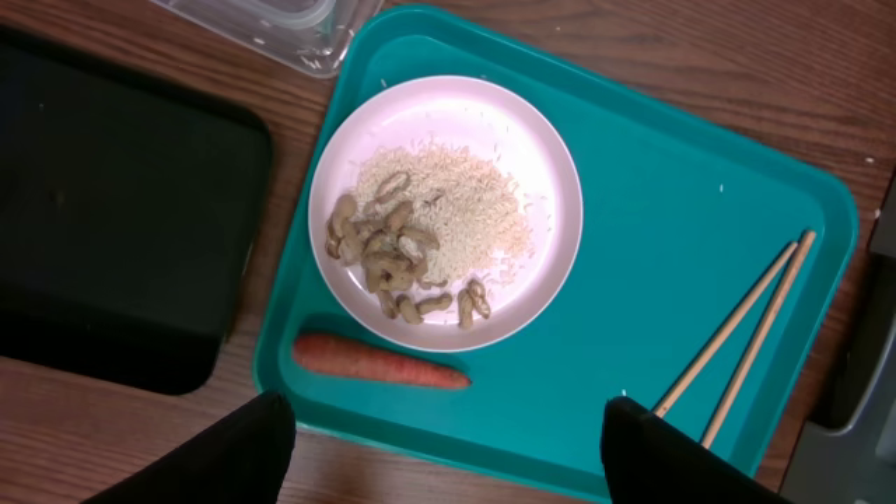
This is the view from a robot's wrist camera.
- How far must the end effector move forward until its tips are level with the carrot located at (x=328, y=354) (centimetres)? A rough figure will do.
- Roughly 17 centimetres.
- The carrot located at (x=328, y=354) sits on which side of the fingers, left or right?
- My answer: left.
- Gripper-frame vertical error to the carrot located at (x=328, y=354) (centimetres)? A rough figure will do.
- Move 12 centimetres down.
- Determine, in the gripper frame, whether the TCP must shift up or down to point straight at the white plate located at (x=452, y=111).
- The gripper should go up.
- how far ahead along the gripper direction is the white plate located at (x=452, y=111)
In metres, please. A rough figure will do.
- Roughly 0.25 metres.
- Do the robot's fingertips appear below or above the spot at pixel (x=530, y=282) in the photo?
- In the photo, the robot's fingertips are below the spot at pixel (x=530, y=282).
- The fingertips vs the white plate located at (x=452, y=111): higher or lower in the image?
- The fingertips are lower in the image.
